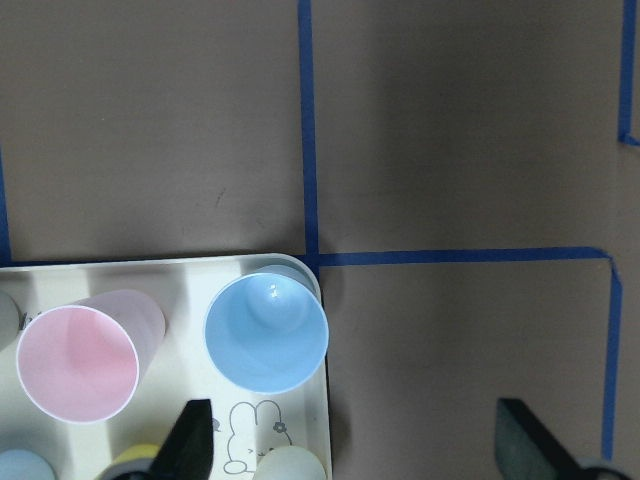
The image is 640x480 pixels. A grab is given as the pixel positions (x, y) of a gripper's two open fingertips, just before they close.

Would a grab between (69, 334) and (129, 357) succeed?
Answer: No

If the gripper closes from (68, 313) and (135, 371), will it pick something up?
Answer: No

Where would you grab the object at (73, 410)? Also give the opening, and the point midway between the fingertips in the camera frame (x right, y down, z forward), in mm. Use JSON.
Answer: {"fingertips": [[50, 295], [145, 401]], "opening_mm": 90, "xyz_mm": [-143, 70, 293]}

